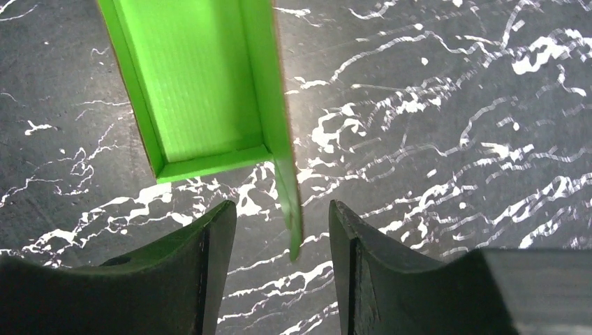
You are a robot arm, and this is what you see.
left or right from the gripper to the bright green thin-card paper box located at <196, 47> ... left
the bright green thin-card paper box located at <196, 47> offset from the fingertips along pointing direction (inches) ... 4
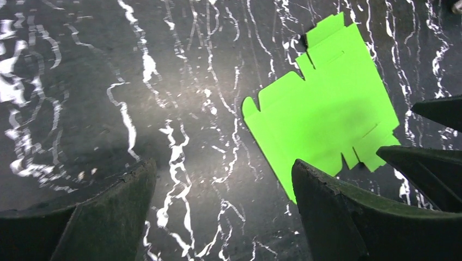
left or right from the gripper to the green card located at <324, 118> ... right
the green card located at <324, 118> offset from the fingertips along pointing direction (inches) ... 6
